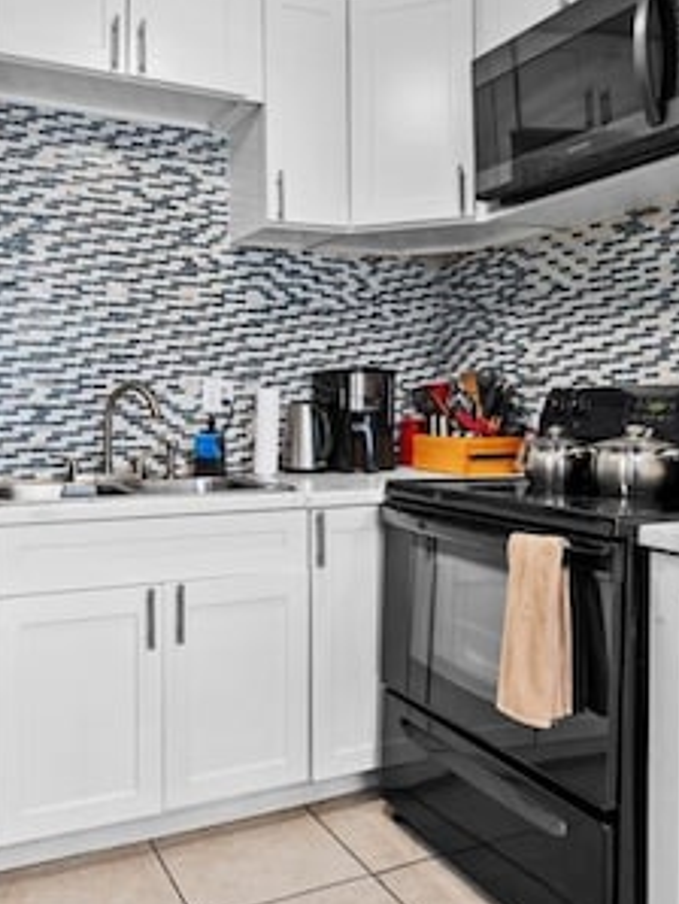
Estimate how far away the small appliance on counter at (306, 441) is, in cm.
294.5
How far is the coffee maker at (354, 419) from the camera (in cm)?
293.4
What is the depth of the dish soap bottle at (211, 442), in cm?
286.5
